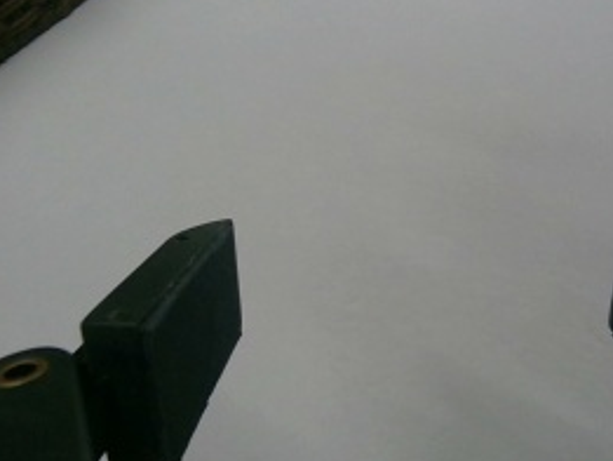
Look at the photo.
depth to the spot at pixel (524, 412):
14.9 cm
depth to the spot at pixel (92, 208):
26.2 cm
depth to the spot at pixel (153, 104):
29.1 cm
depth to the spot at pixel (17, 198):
28.5 cm
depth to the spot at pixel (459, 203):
19.4 cm
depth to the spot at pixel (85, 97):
31.6 cm
